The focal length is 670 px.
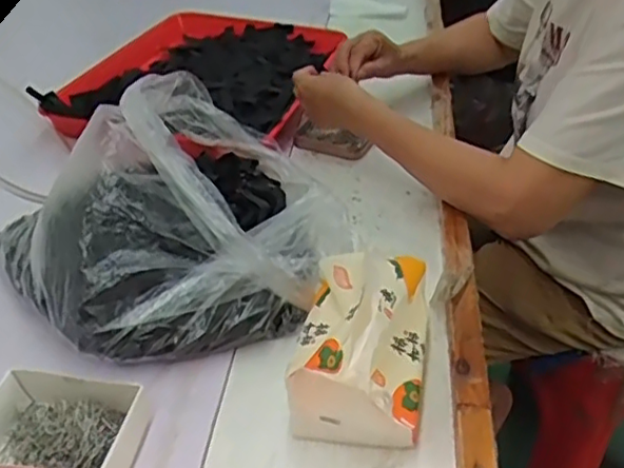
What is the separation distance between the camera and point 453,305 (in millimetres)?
553

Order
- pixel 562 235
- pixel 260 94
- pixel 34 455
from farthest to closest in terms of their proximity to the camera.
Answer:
pixel 260 94, pixel 562 235, pixel 34 455

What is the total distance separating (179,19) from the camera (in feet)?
3.548

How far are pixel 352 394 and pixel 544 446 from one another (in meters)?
0.611

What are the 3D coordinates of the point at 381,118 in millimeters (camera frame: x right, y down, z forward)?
(73, -122, 700)

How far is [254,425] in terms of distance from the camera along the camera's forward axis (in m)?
0.503

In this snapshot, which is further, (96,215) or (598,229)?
(598,229)

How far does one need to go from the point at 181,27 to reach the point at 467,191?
64.1 centimetres

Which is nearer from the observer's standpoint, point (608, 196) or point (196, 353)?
point (196, 353)

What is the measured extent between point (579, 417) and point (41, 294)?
70.0 cm

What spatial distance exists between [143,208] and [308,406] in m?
0.209

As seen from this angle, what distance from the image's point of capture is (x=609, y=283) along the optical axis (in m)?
0.749

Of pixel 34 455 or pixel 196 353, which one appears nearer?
pixel 34 455

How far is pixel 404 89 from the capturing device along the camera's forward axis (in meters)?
0.853

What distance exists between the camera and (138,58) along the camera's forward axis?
102.7cm

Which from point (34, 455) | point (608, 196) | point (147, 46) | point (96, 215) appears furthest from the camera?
point (147, 46)

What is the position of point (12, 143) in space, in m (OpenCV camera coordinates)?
(-0.359, -0.108, 0.815)

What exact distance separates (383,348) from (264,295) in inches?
4.52

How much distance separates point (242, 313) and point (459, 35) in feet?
2.179

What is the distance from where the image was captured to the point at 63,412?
470 mm

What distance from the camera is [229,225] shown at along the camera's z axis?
538 mm

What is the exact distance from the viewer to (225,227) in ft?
1.771

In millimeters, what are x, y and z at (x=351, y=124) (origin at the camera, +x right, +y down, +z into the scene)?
(44, -120, 732)
